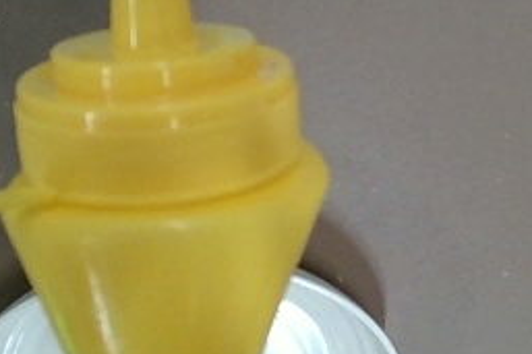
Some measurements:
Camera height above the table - 25.5 cm
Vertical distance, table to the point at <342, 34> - 0.0 cm
